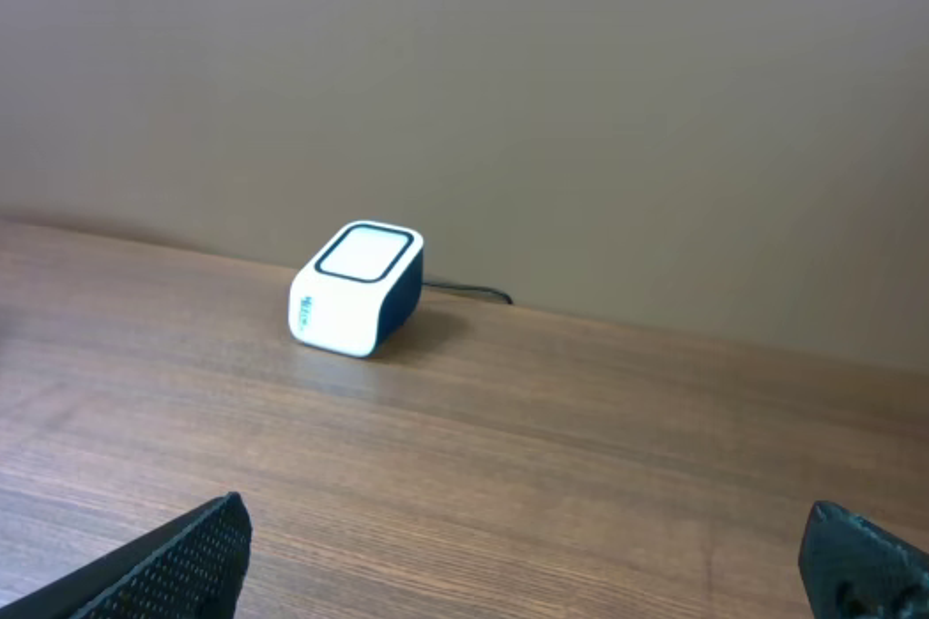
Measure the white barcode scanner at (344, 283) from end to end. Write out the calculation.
Physical span ≈ 10.9 cm
Endpoints: (300, 272), (416, 301)
Span in pixels = √((416 − 300)² + (301 − 272)²) = 120 px
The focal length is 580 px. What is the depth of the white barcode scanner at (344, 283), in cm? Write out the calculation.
Depth = focal length × physical span / span in pixels = 580 × 10.9 / 120 = 52.7 cm
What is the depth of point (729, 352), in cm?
59.7
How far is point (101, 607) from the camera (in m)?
0.063
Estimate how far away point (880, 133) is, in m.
0.514
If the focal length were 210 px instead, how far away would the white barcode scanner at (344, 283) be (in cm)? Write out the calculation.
Depth = focal length × physical span / span in pixels = 210 × 10.9 / 120 = 19.1 cm
